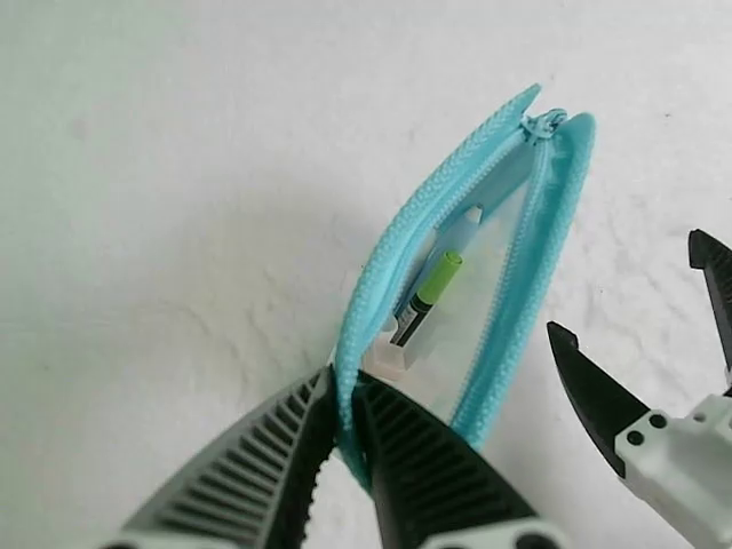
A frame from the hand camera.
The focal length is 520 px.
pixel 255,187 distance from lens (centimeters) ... 36.7
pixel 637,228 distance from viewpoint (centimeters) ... 33.7
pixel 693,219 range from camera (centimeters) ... 33.6
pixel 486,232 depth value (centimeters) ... 34.4
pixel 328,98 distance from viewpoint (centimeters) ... 38.7
